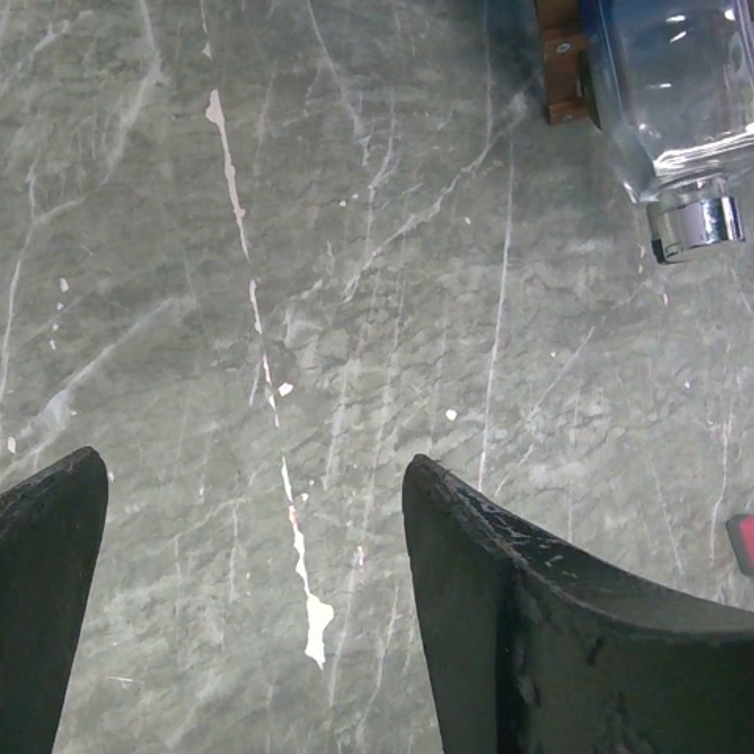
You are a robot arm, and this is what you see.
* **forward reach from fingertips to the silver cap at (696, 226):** 17.3 centimeters
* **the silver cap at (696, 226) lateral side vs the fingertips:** Right
